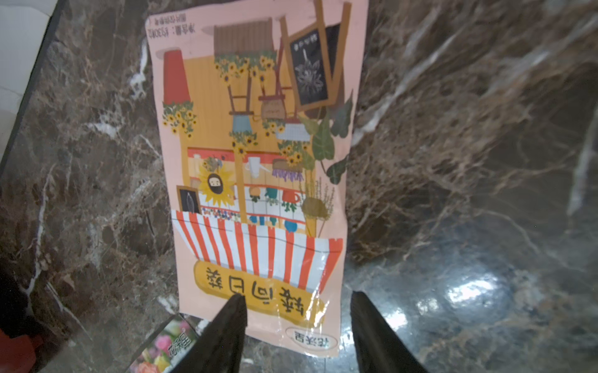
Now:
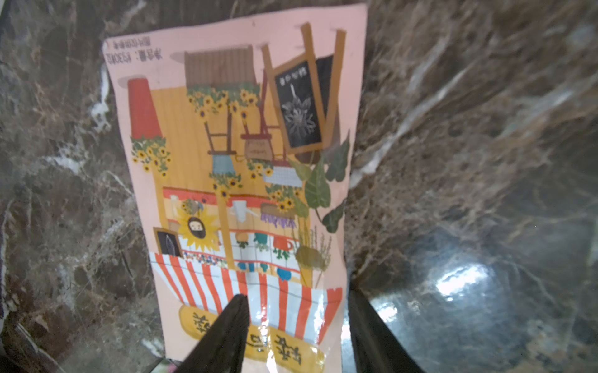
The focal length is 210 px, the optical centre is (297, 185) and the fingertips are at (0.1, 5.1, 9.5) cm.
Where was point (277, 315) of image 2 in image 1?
[283, 267]
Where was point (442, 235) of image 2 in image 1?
[434, 188]
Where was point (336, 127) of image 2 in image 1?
[341, 87]
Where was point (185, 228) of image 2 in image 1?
[205, 185]
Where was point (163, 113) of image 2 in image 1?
[192, 80]
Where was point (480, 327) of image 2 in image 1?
[470, 279]
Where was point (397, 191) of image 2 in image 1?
[394, 148]
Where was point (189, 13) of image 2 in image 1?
out of view
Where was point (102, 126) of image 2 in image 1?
[139, 94]
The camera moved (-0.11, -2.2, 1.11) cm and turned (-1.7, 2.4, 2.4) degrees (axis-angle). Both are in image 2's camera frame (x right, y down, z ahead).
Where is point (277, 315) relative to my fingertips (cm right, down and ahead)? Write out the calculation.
In image 1: (283, 267)
Lens distortion: small
With the camera's turn undone = (283, 267) rotated by (1.7, -2.4, -2.4) degrees = (278, 261)
Parallax in y = 261 - 315 = -54 px
Pixels from centre = 261 - 185 = 76 px
Depth = (focal length · move down - pixels from centre · move ahead) / parallax = (210 · (-2.2) - 76 · 1.11) / (-54) = (-462 - 84.36) / (-54) = -546.36 / (-54) = 10.1 cm
Right of the camera ≈ -1.0 cm
Down from the camera ≈ 5.9 cm
From the fingertips = (right, down, depth) - fingertips = (-1.0, 5.9, 10.1) - (0.1, 5.1, 9.5) = (-1.1, 0.8, 0.6) cm
If I closed now, would that point be between the fingertips? yes
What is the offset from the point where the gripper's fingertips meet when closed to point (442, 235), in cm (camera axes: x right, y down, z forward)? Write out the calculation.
In image 1: (434, 188)
Lens distortion: small
With the camera's turn undone = (434, 188) rotated by (1.7, -2.4, -2.4) degrees = (422, 176)
Parallax in y = 176 - 235 = -59 px
Pixels from centre = 176 - 185 = -9 px
Depth = (focal length · move down - pixels from centre · move ahead) / parallax = (210 · (-2.2) - (-9) · 1.11) / (-59) = (-462 - (-9.99)) / (-59) = -452.01 / (-59) = 7.7 cm
Right of the camera = (x - centre x) · depth / focal length = (442 - 297) · 7.7 / 210 = 5.3 cm
Down from the camera = (y - centre y) · depth / focal length = (235 - 185) · 7.7 / 210 = 1.8 cm
From the fingertips = (right, down, depth) - fingertips = (5.3, 1.8, 7.7) - (0.1, 5.1, 9.5) = (5.2, -3.3, -1.8) cm
If I closed now, would that point be between the fingertips? no
